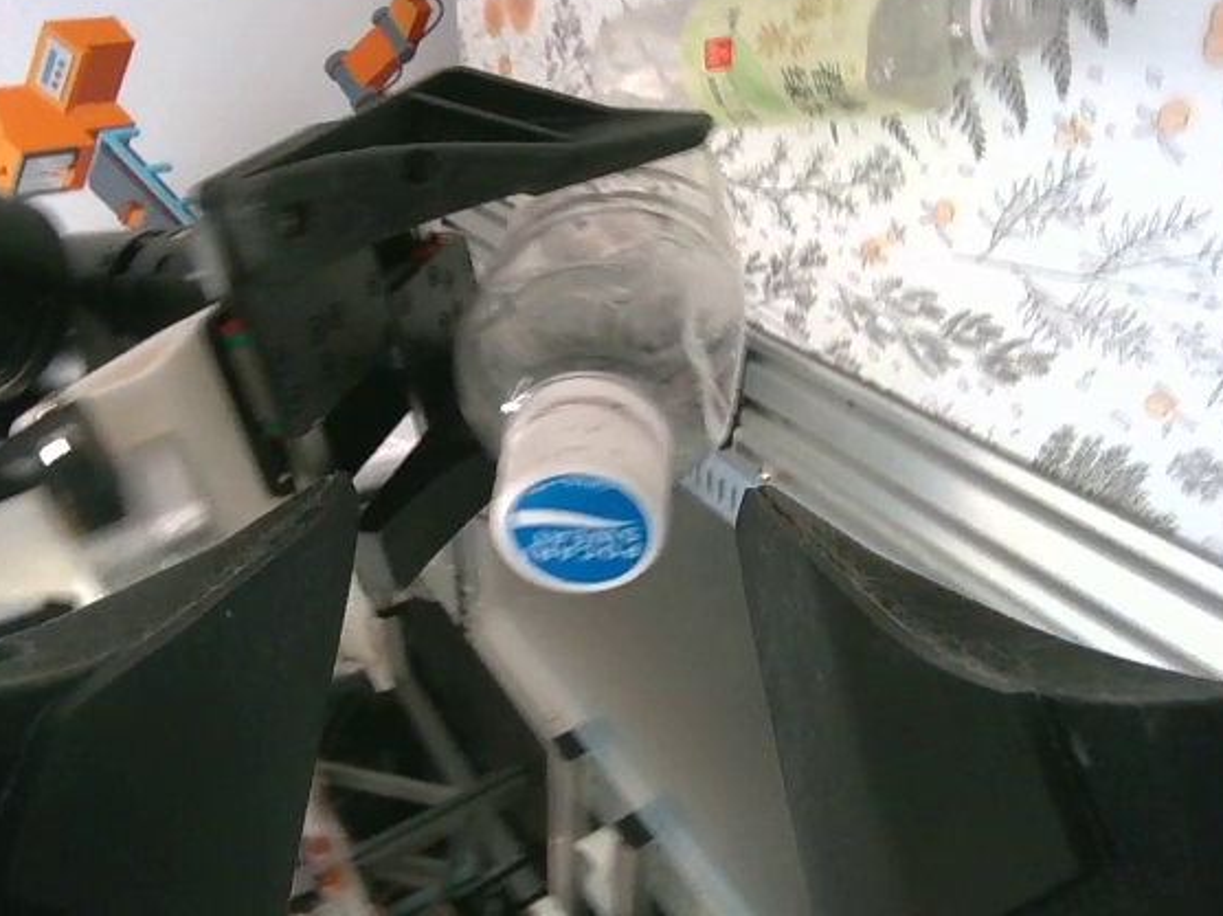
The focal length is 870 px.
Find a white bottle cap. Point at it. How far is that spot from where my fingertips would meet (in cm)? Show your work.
Where the fingertips would meet: pixel (545, 496), depth ≈ 14.9 cm
White bottle cap: pixel (582, 493), depth ≈ 14.0 cm
Ahead = object depth − fingertip depth = 14.0 − 14.9 = -0.9 cm
Right of the fingertips ≈ 0.6 cm
Down from the fingertips ≈ -0.2 cm
Straight-line distance = √(ahead² + right² + down²) = √((-0.9)² + 0.6² + (-0.2)²) = 1.1 cm
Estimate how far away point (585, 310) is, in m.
0.175
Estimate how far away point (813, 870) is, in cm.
10.5
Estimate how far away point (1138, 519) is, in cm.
31.5
